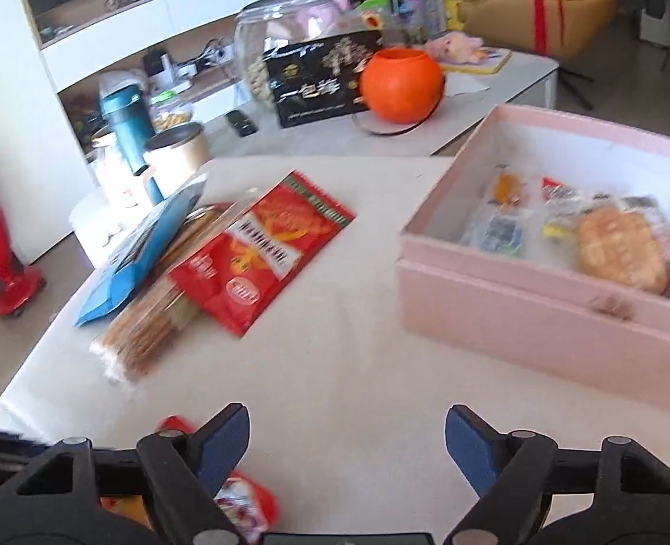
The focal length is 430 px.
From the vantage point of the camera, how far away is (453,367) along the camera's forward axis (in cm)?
22.4

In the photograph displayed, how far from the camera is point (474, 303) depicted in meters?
0.20

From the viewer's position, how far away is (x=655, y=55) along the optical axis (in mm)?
2415

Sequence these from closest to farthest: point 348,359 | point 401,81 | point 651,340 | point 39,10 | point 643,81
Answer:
point 651,340, point 348,359, point 401,81, point 39,10, point 643,81

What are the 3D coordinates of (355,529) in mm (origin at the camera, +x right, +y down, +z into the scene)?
(8, 111, 167)

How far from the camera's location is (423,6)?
110.91 inches

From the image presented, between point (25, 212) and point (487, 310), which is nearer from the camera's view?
point (487, 310)

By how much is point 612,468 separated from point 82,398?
0.30m

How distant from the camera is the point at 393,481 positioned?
18.2cm

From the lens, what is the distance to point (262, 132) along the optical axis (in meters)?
0.85

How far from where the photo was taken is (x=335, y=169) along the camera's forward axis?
1.347ft

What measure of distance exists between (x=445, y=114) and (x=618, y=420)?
70.7cm

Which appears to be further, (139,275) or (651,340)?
(139,275)

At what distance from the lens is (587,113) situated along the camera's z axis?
5.364 ft

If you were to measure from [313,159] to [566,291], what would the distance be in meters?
0.31

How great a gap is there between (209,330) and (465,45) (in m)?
0.99

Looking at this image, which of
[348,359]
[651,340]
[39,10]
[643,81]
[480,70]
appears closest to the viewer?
[651,340]

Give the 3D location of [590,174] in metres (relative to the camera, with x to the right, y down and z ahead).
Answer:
(0.204, -0.083, 0.306)

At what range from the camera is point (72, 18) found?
132.9 centimetres

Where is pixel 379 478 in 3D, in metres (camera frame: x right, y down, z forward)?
(0.020, 0.093, 0.184)

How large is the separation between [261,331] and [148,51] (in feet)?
6.85

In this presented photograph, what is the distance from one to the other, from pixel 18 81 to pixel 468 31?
180.3 cm

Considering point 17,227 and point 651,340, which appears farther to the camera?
point 17,227
